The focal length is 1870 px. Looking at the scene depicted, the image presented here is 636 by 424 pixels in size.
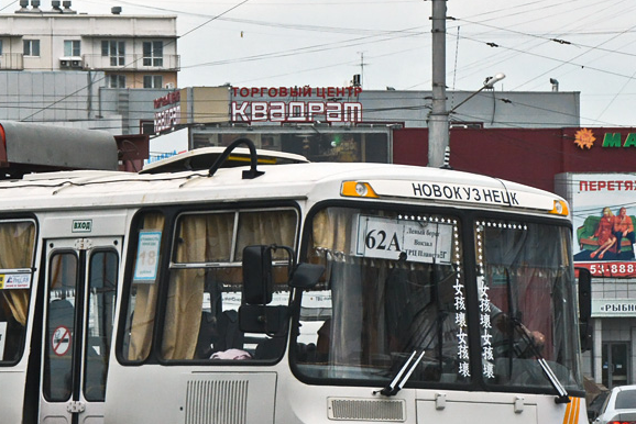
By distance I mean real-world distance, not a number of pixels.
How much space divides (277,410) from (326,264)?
36.6 inches

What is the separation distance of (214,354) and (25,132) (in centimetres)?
345

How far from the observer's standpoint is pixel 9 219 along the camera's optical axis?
1316cm

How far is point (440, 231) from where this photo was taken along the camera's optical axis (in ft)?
38.8

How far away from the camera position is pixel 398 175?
1173 cm

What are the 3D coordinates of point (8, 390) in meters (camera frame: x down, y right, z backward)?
(1.22, -2.12, -12.65)

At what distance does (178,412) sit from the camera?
11666 millimetres

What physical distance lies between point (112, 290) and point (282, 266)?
156cm

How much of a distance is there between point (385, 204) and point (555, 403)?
1714mm

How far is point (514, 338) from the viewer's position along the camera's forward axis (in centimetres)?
1197

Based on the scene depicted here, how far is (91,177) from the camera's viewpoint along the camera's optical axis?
13317 millimetres

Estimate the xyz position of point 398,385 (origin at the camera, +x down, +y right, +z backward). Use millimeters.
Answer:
(1036, 482, -11193)

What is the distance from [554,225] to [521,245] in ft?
1.46

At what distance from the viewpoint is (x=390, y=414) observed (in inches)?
440

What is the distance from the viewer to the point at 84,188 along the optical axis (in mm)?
12901

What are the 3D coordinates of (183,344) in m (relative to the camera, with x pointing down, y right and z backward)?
(0.84, -0.85, -11.80)

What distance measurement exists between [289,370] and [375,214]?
45.2 inches

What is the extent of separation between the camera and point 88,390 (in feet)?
40.4
